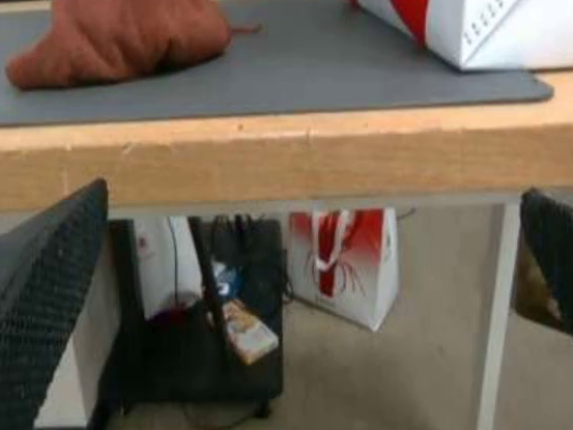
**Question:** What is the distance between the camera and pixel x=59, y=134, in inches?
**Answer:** 8.5 in

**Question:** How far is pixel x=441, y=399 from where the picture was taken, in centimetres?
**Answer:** 123.3 cm

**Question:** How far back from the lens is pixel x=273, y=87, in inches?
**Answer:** 10.2 in

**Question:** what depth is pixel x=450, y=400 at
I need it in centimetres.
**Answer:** 122.7 cm

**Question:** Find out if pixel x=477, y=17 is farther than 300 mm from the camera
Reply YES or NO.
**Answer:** NO

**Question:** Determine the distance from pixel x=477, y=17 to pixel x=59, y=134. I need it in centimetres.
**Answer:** 20.5 cm

